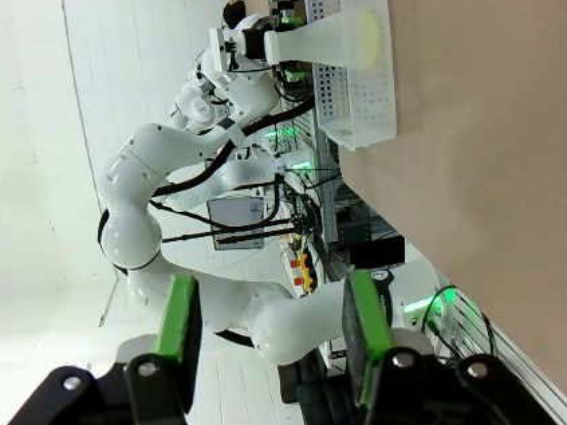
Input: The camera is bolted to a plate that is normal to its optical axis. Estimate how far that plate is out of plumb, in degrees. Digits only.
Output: 8
